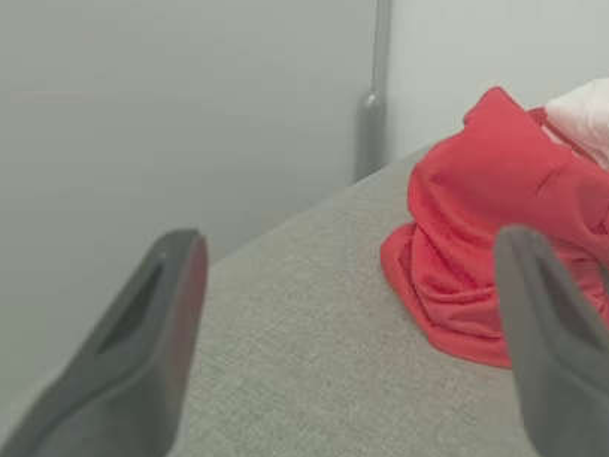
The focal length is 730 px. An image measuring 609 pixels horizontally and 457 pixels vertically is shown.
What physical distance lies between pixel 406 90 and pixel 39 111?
0.495m

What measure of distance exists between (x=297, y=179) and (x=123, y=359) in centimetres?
80.0

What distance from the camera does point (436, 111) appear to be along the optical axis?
3.037ft

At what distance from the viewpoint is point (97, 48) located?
616mm

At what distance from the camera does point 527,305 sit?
89 millimetres

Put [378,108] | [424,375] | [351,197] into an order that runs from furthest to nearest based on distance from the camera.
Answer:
[378,108] > [351,197] > [424,375]

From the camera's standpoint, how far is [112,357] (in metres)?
0.083

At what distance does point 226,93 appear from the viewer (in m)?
0.742

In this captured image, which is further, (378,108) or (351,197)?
(378,108)

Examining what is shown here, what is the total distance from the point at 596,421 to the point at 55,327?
67.1cm

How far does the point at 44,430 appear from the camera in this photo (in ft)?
0.246

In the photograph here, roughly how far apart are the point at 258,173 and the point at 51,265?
0.251 m

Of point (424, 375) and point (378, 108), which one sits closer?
point (424, 375)

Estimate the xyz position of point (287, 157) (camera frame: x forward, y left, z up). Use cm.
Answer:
(84.8, 2.0, 8.3)

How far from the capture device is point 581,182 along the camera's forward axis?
1.047 ft

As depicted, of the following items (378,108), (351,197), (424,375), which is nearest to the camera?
(424,375)

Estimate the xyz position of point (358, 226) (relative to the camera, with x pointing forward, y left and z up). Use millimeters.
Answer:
(441, -33, 2)

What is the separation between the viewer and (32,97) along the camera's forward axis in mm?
590

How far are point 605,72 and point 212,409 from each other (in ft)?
2.018

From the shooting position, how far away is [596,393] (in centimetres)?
7.4

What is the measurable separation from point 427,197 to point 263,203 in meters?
0.509

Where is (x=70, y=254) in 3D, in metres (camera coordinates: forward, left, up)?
(0.669, 0.206, -0.022)
